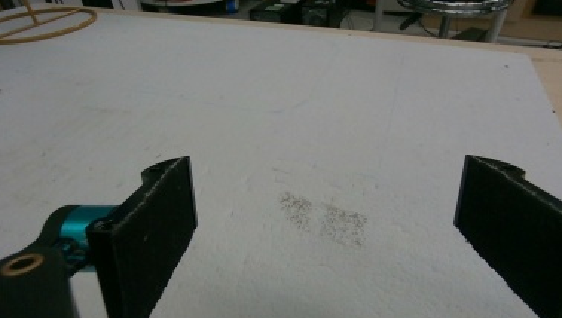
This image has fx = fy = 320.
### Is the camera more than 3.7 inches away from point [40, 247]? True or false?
False

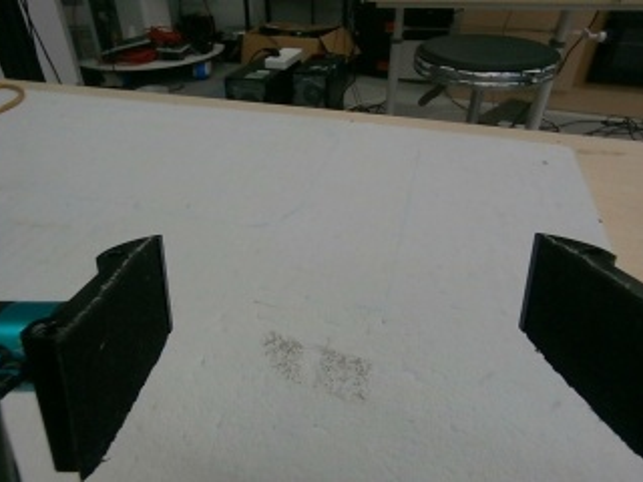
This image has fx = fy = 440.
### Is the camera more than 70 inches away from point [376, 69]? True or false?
True

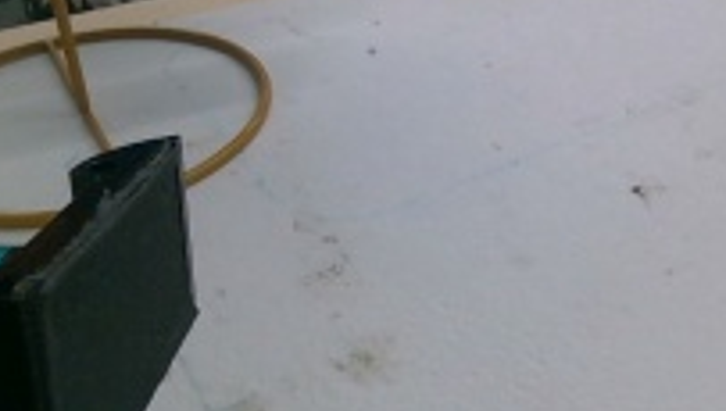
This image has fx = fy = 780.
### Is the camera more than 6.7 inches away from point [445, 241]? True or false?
True

